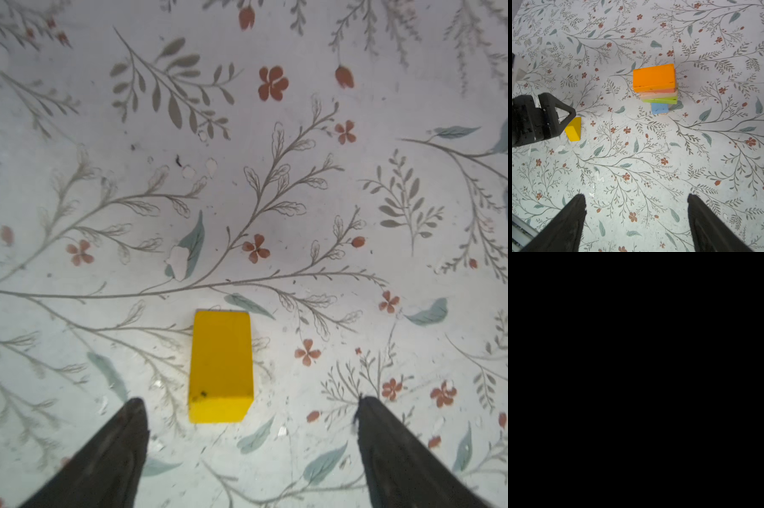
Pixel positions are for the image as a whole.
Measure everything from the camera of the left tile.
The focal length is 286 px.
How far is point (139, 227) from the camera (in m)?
0.14
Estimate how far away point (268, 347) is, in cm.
15.8
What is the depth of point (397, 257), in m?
0.17
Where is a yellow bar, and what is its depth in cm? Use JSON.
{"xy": [220, 365], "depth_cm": 13.4}
